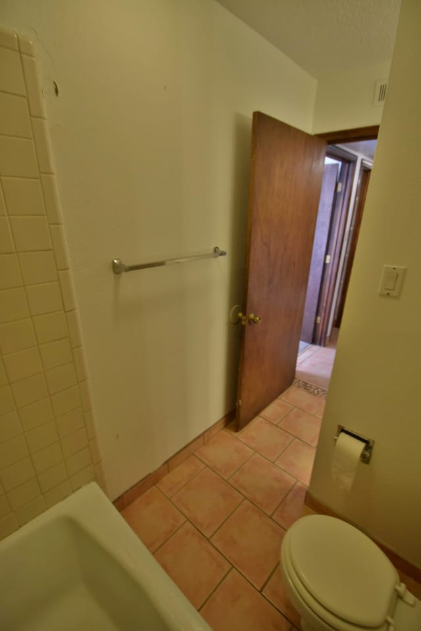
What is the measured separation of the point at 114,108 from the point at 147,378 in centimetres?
108

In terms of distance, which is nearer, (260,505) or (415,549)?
(415,549)

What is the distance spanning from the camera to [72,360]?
101 centimetres

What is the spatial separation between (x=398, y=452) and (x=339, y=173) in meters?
2.51

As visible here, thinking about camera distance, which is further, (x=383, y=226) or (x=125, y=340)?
(x=125, y=340)

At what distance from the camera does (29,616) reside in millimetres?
933

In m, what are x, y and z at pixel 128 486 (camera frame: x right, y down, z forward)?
(-0.42, 0.88, 1.47)

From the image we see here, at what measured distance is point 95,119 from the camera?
934 millimetres

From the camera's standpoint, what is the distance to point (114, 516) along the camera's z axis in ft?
3.32

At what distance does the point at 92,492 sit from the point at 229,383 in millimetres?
1060

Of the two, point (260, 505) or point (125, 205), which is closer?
point (125, 205)

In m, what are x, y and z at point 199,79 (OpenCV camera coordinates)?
(-0.05, -1.00, 1.22)

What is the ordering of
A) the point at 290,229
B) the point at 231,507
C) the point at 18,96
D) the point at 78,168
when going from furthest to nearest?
the point at 290,229, the point at 231,507, the point at 78,168, the point at 18,96

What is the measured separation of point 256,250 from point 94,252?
898mm

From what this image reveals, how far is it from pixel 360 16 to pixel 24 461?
2198mm

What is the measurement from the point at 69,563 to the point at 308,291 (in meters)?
2.87

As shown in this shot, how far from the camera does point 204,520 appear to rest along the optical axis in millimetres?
1424

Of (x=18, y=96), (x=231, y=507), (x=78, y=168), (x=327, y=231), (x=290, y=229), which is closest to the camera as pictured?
(x=18, y=96)

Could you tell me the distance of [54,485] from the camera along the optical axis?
41.5 inches

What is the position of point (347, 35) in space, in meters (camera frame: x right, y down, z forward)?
(0.66, -1.35, 1.38)

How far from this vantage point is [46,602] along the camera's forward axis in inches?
38.2

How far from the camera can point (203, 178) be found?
4.44 feet

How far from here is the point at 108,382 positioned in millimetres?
1208
